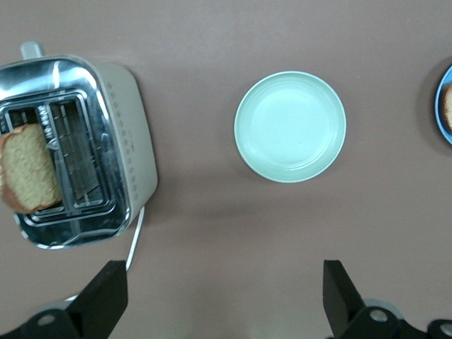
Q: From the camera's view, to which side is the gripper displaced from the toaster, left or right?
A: right
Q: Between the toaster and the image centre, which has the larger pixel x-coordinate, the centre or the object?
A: the centre
